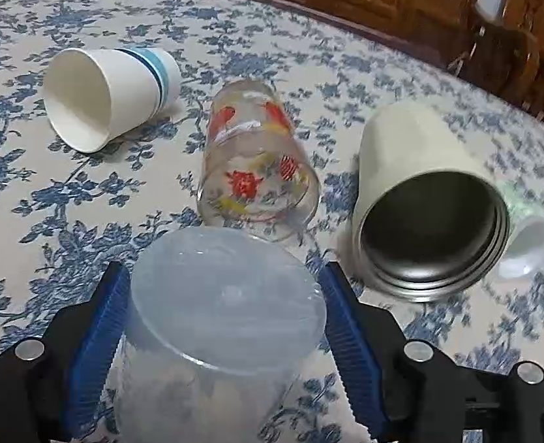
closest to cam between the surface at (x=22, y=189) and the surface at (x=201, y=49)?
The surface at (x=22, y=189).
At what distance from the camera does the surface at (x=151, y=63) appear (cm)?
About 25.3 cm.
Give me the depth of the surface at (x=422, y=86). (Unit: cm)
About 54.0 cm.
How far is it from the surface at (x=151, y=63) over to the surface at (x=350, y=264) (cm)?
About 18.9 cm.
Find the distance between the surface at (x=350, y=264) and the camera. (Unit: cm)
About 24.5 cm.
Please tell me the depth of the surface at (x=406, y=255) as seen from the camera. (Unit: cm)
About 24.2 cm.
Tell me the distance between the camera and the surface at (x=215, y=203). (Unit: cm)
About 22.7 cm.
